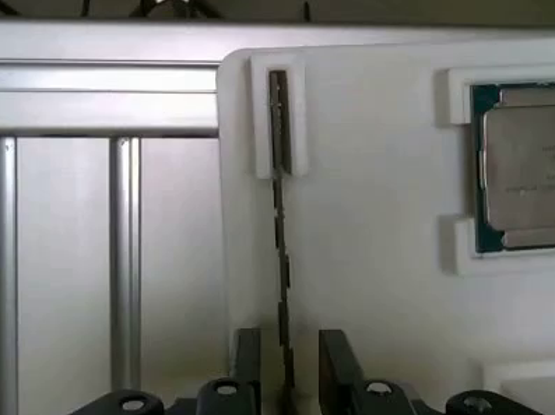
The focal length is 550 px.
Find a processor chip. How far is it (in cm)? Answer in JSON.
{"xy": [545, 193], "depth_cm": 16.9}
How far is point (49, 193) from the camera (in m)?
0.178
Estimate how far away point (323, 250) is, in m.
0.174
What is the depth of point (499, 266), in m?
0.173
